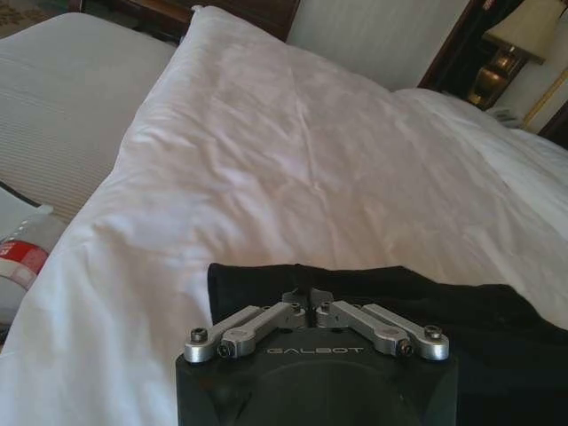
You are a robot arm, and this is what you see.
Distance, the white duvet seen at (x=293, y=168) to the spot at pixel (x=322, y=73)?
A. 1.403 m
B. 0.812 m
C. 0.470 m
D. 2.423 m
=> B
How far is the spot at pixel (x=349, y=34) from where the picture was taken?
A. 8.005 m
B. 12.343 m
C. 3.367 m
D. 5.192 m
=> C
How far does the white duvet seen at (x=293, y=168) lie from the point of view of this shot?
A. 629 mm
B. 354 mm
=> A
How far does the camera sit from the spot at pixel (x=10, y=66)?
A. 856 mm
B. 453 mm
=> A
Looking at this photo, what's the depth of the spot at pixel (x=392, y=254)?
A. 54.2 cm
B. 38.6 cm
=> A
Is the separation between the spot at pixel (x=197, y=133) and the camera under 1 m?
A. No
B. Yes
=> B
